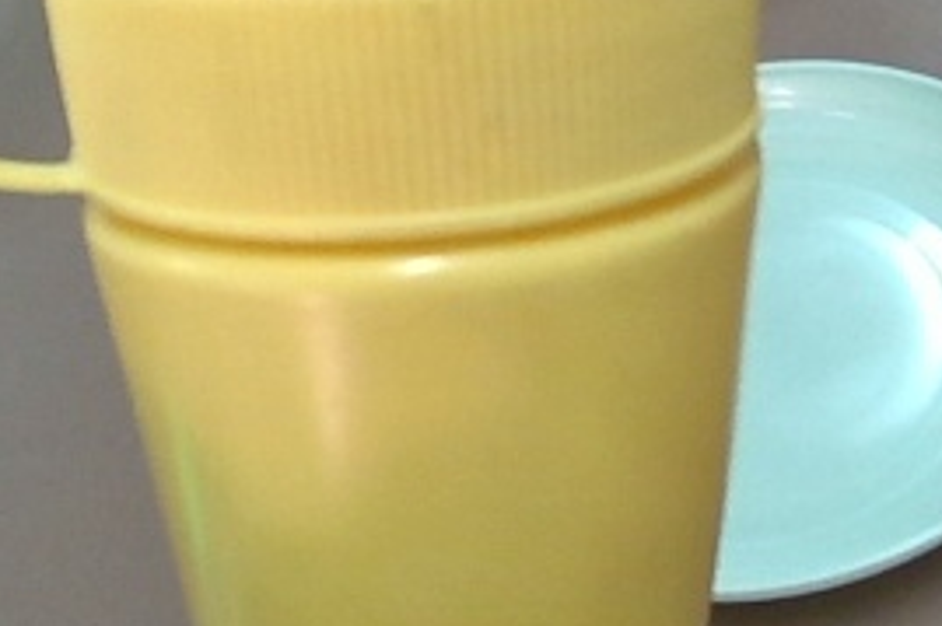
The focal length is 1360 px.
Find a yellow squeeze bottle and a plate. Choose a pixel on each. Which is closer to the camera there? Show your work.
Yellow squeeze bottle: at (407, 78), depth ≈ 8.0 cm
Plate: at (936, 281), depth ≈ 39.0 cm
Depths: 8.0 < 39.0
Closer: yellow squeeze bottle
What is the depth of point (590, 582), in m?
0.098
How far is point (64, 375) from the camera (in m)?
0.467
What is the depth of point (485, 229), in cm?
8.3
